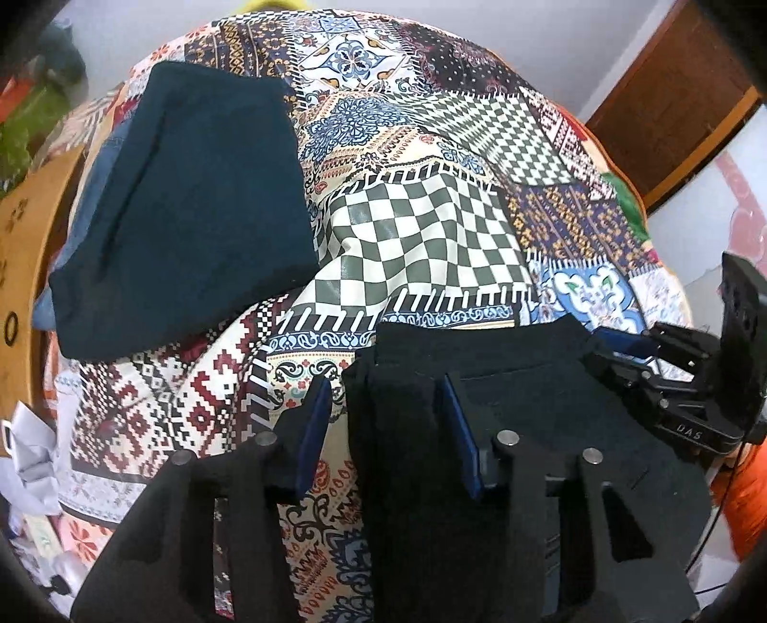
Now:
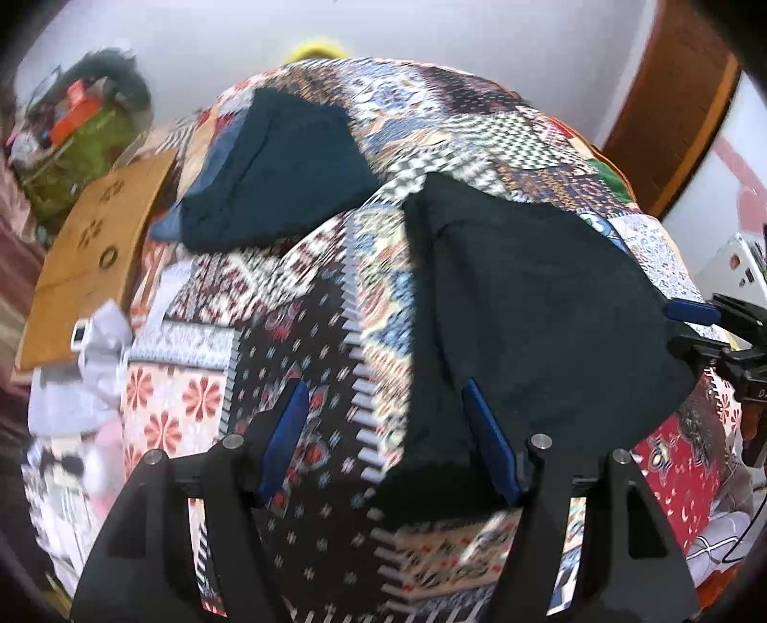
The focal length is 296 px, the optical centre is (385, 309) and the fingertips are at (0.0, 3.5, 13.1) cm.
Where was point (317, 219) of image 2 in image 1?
[218, 317]
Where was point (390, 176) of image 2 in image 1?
[335, 243]
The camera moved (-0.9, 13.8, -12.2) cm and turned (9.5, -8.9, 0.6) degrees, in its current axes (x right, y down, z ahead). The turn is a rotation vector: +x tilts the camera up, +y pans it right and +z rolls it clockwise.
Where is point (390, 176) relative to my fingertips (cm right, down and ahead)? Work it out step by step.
In image 1: (335, 243)
Lens distortion: too large to triangulate
Estimated depth ≈ 31.4 cm
Right of the camera ≈ 0.6 cm
Down from the camera ≈ -15.2 cm
From the fingertips = (right, down, depth) − fingertips = (0.6, -15.2, 31.4) − (0.0, 3.5, 13.1) = (0.6, -18.7, 18.3) cm
Is that point where the fingertips would close? no
